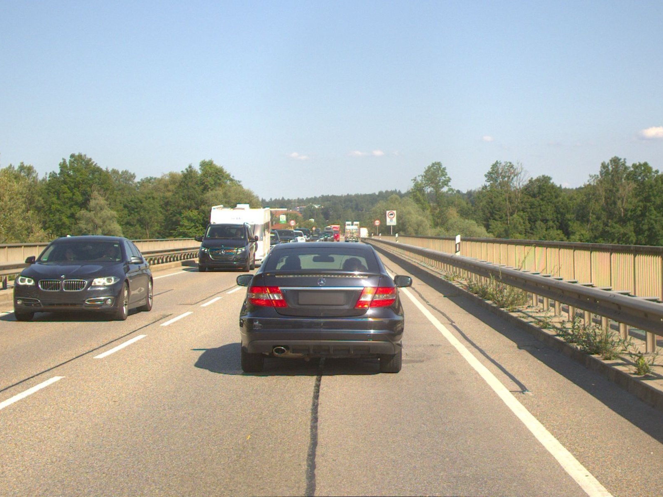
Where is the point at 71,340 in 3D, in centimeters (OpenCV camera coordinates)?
(-378, 133, 2078)

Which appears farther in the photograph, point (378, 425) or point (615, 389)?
point (615, 389)

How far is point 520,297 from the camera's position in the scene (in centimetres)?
2473

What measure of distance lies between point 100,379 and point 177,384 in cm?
96

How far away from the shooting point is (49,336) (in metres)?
21.4

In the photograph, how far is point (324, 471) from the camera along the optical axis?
30.1 feet

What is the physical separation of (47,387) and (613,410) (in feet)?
18.9

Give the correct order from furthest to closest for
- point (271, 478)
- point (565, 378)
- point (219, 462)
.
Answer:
point (565, 378)
point (219, 462)
point (271, 478)

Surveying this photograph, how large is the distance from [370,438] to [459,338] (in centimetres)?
994

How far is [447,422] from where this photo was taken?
1160cm

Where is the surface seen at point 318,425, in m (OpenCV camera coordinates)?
(-0.10, 1.43, 11.56)

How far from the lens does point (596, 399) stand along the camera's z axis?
522 inches

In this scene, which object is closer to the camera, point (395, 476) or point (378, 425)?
point (395, 476)

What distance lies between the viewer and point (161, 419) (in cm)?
1190

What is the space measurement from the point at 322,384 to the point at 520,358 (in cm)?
373

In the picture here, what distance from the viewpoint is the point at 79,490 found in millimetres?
8762

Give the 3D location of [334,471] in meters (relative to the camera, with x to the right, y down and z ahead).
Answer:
(0.02, 1.45, 9.27)

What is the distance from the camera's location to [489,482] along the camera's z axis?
883 cm

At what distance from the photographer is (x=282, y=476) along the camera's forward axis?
9.11 metres

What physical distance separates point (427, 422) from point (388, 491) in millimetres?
3219

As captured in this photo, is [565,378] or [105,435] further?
[565,378]

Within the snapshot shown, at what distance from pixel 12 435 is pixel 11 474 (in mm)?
1983

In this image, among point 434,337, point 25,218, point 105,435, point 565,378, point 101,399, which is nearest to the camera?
point 105,435
